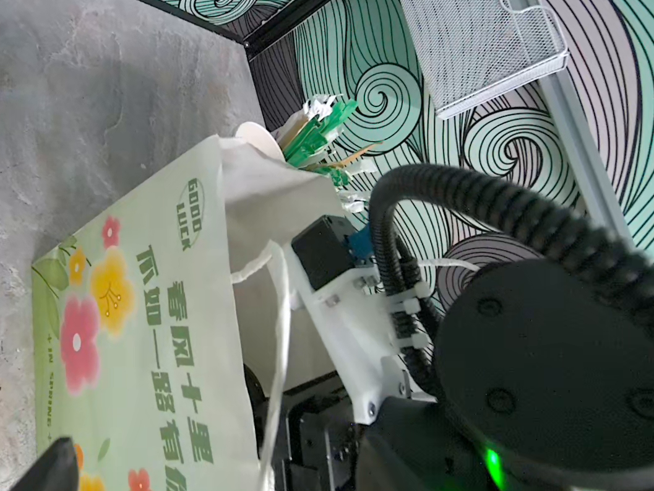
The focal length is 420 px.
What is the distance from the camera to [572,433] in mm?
106

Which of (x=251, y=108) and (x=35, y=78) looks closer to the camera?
(x=35, y=78)

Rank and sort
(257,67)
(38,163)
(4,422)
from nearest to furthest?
(4,422) < (38,163) < (257,67)

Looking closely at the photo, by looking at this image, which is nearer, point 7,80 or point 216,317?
point 216,317

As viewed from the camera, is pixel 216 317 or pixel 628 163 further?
pixel 628 163

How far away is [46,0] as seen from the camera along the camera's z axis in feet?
1.355

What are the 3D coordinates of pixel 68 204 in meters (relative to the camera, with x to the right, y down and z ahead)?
(-0.269, -0.038, 0.386)

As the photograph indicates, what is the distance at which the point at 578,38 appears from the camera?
643mm

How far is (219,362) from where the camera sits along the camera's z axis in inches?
7.92

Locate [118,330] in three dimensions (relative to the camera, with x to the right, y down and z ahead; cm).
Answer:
(-13.6, 5.4, 25.3)

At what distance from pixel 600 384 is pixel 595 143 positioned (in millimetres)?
628

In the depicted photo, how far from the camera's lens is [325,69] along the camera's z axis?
797mm

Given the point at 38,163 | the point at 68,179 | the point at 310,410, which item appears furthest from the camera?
the point at 68,179

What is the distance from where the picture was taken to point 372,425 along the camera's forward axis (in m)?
0.205

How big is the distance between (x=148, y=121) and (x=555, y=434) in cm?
53.2

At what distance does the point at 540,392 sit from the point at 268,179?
0.634ft

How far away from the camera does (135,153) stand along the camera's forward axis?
18.91 inches

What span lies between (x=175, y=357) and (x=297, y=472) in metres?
0.084

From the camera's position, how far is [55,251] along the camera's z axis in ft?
1.021

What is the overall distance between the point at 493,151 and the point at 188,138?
0.458m

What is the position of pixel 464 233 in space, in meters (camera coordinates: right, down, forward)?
(0.204, -0.021, 0.732)

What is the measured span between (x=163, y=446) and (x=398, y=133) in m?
0.636

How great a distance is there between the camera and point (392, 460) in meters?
0.092
